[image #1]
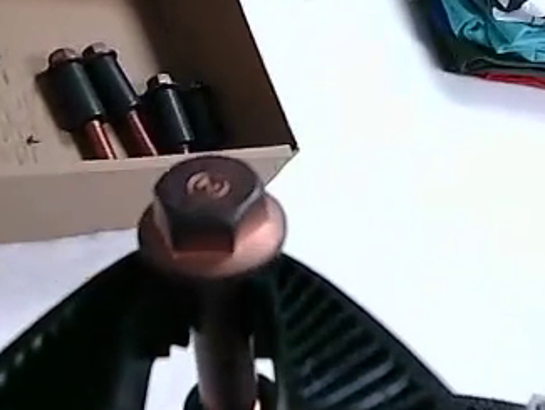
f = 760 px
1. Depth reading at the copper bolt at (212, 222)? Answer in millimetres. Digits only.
108
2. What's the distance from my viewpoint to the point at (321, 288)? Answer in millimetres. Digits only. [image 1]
118
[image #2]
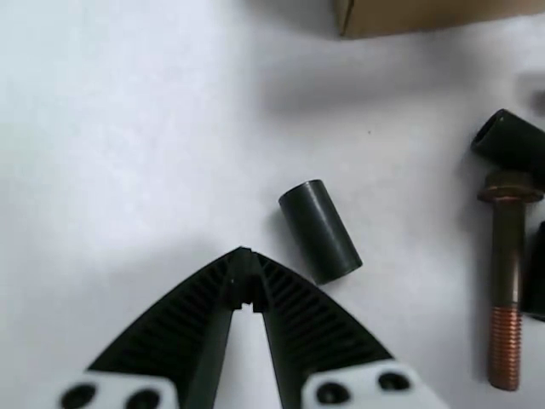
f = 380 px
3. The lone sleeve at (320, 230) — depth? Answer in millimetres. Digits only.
134
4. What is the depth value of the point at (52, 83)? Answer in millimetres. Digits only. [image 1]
396
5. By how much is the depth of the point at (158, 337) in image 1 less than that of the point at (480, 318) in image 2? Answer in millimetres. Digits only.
25
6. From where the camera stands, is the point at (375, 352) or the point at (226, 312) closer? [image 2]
point at (375, 352)
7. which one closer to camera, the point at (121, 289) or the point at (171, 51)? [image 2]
point at (121, 289)
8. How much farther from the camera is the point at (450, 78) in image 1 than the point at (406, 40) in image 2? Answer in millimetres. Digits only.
435
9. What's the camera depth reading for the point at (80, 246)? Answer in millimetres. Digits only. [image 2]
148
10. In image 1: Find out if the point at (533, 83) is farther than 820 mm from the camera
no
